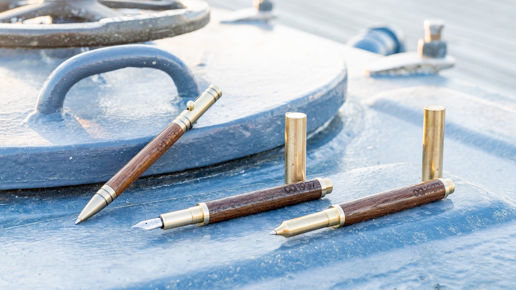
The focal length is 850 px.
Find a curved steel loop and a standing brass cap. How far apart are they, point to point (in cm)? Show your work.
Curved steel loop: pixel (109, 64), depth ≈ 60.7 cm
Standing brass cap: pixel (433, 142), depth ≈ 56.5 cm
Difference in the image plane ≈ 22.9 cm
Depth difference = 60.7 − 56.5 = 4.2 cm
Straight-line distance = √(difference in the image plane² + depth difference²) = √(22.9² + 4.2²) = 23.3 cm
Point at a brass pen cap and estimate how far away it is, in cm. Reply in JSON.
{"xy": [295, 147], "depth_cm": 55.7}
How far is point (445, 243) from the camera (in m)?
0.53
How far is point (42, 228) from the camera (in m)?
0.55
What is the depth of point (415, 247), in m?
0.53
